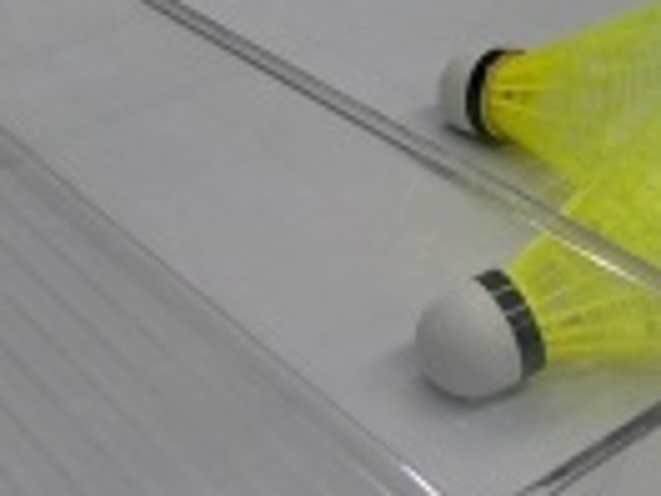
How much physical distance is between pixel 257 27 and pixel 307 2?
2.9cm

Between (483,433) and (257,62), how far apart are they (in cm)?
9.7

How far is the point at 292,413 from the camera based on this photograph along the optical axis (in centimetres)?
24.9

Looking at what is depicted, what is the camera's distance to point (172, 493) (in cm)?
22.6

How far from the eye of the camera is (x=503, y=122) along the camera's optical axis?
0.336 m

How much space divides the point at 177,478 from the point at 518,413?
0.081 meters

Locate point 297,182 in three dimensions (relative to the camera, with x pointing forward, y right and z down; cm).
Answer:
(23.0, -0.7, -1.3)

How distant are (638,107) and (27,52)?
0.556 feet

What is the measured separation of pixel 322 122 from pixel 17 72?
5.49 inches

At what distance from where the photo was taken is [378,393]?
0.847ft

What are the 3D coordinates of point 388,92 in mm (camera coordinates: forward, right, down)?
(381, 18, -52)

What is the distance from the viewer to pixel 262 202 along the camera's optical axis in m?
0.245

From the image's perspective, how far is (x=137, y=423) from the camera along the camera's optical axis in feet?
0.795

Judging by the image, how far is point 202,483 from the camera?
0.751 feet

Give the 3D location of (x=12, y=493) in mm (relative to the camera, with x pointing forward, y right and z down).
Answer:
(221, -67, 52)

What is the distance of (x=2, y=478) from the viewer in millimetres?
224

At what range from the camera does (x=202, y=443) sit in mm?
239
